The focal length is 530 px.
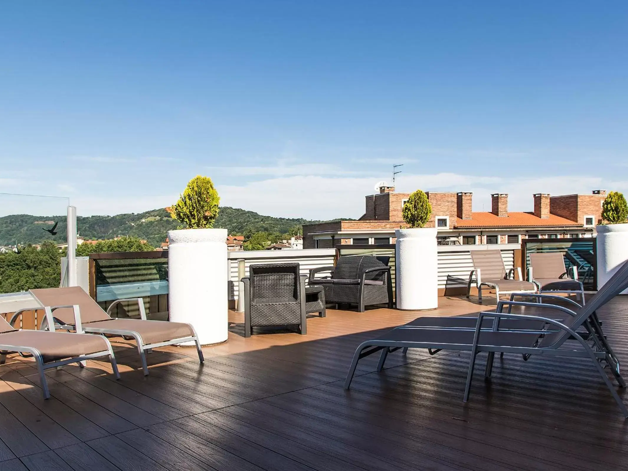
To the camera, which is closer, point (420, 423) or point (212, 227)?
point (420, 423)

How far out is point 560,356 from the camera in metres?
4.46

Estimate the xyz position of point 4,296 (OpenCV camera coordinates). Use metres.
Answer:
(-3.12, 0.61, 5.31)

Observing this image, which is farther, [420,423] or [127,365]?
[127,365]

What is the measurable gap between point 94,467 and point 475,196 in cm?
5028

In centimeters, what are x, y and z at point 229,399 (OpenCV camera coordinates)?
(-55, 106, 341)

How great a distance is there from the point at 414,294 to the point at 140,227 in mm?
6758

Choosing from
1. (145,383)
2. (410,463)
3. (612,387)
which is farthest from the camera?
(145,383)

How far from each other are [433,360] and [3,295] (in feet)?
14.0

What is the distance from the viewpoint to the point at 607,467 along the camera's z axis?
2.21 meters

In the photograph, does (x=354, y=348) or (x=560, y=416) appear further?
(x=354, y=348)

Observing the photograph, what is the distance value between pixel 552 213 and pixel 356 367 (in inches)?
2121

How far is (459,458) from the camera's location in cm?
235

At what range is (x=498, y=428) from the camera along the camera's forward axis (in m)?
2.73

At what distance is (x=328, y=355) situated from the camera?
4718 mm

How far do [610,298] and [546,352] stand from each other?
0.49 metres

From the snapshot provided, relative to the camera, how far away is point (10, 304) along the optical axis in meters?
5.23

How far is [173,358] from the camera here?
4778 mm

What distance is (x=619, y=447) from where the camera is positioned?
242cm

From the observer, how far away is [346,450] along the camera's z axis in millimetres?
2474

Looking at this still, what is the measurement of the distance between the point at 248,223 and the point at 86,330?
3739 centimetres

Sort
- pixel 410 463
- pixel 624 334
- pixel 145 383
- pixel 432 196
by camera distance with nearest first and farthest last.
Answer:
pixel 410 463 → pixel 145 383 → pixel 624 334 → pixel 432 196

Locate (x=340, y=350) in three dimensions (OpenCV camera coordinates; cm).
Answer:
(25, 108, 495)
